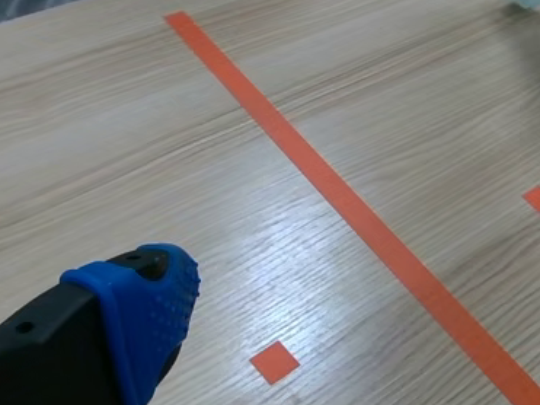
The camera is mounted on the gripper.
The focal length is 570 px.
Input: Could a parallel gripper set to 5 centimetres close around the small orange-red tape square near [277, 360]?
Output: yes
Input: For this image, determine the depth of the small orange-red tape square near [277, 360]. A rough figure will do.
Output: 31 centimetres
